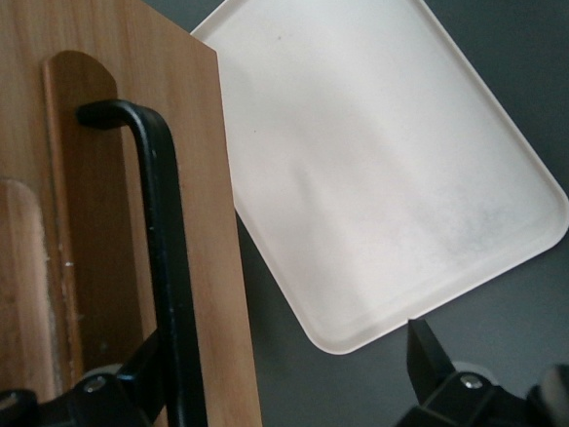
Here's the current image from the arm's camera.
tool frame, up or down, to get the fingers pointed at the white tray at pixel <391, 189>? It's up.
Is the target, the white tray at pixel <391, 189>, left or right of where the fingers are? right
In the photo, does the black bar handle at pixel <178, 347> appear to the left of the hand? Yes.
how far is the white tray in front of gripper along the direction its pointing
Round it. Approx. 21 centimetres.
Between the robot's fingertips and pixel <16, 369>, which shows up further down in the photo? Pixel <16, 369> is further down in the photo.
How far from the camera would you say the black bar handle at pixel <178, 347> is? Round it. I'd estimate 12 centimetres.
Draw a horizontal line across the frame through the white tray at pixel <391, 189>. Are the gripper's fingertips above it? No.
